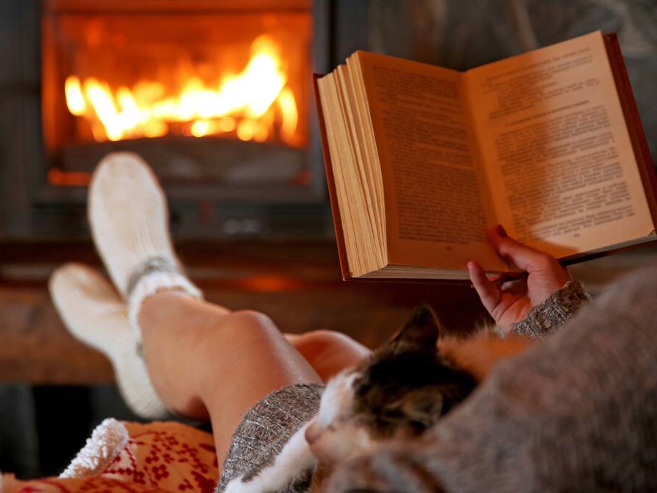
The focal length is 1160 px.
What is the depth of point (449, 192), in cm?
89.5
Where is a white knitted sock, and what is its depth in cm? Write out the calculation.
Position in the image: (134, 231)
Endpoints: (113, 153), (139, 337)
Span in pixels = √((139 - 113)² + (337 - 153)²) = 186 px
Physical span ≈ 24.0 cm
Distance = focal length · physical span / span in pixels = 1160 · 24.0 / 186 = 149.7 cm
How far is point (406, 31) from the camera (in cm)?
174.2
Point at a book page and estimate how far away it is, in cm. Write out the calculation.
Position in the image: (428, 166)
Endpoints: (398, 59), (455, 267)
Span in pixels = √((455 - 398)² + (267 - 59)²) = 216 px
Physical span ≈ 16.6 cm
Distance = focal length · physical span / span in pixels = 1160 · 16.6 / 216 = 89.1 cm
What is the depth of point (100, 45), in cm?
185.9
